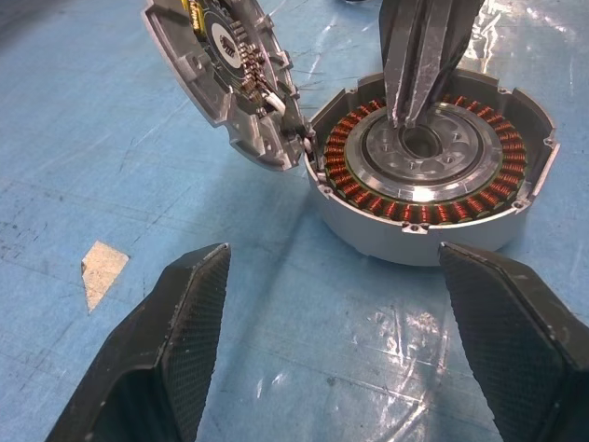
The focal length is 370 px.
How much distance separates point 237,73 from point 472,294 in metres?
0.10

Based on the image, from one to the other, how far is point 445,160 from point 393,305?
2.31 inches

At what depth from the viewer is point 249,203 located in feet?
0.58

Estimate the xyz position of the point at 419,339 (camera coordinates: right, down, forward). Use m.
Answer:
(0.043, 0.041, 0.127)

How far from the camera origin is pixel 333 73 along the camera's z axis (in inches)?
9.47

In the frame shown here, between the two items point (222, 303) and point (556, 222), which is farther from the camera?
point (556, 222)

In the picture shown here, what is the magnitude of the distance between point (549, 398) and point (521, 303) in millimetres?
16

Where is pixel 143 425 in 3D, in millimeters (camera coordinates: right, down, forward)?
(-25, 34, 60)

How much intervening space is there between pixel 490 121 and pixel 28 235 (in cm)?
22.6

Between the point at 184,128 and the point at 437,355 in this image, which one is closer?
the point at 437,355

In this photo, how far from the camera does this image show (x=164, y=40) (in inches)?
3.38

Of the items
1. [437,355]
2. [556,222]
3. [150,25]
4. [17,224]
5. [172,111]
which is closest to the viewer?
[150,25]

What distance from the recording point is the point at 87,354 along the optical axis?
0.14m

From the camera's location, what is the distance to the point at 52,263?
0.570ft

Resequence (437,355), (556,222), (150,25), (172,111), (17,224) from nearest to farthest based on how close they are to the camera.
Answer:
(150,25) → (437,355) → (556,222) → (17,224) → (172,111)

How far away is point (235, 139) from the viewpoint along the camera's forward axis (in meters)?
0.10

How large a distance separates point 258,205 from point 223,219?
0.02 m

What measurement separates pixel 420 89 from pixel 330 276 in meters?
0.08

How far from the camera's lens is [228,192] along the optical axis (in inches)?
7.25

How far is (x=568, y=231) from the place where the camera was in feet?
0.48

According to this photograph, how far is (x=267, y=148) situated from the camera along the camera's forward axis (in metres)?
0.12

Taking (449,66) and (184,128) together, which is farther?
(184,128)

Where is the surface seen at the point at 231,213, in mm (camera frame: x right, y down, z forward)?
(-30, -4, 175)
